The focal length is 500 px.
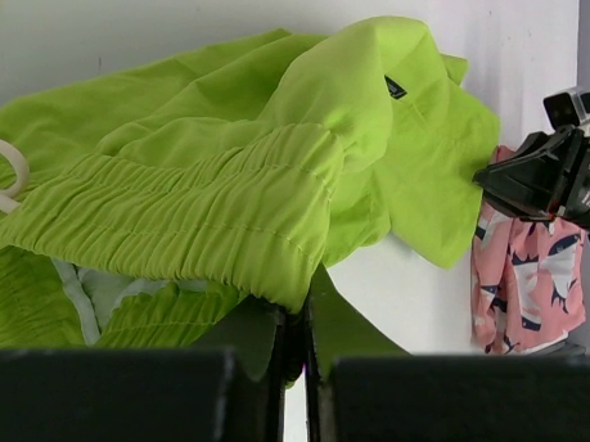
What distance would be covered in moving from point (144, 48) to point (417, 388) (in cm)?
35.1

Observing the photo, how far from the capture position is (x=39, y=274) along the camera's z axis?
24.6cm

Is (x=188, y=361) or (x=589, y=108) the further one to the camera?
(x=589, y=108)

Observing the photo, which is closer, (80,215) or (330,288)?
(330,288)

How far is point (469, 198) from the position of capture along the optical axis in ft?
1.672

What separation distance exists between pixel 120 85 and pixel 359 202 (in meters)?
0.208

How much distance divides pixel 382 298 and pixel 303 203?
420 mm

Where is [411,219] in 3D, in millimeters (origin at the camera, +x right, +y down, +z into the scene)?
(111, -2, 475)

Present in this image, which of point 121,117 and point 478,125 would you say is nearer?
point 121,117

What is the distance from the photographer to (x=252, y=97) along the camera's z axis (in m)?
0.328

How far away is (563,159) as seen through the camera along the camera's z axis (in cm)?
49.4

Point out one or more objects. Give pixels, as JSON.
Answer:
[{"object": "gathered waistband", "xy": [183, 210]}]

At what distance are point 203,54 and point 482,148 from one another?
0.305 m

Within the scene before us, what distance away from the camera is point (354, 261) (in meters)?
0.492

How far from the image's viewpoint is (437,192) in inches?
19.26

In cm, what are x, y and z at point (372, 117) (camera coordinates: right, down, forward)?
(2.7, -3.7, 17.6)

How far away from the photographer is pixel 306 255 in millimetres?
115

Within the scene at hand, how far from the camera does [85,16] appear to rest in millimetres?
314
